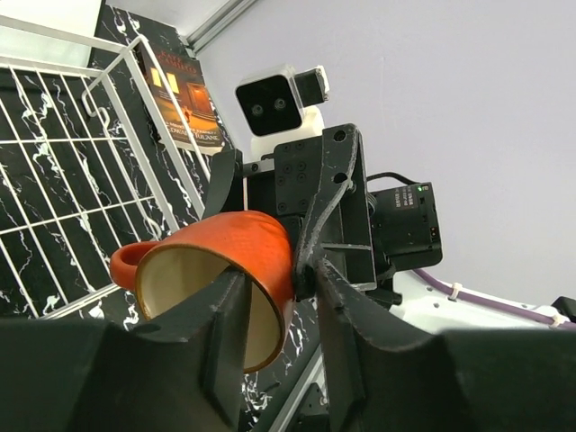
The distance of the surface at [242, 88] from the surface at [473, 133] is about 54.5 centimeters.
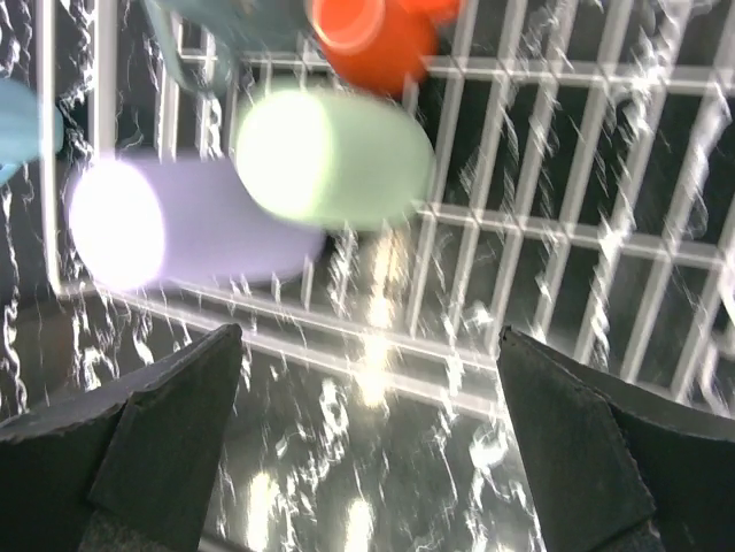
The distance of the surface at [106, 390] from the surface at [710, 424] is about 11.1 centimeters.
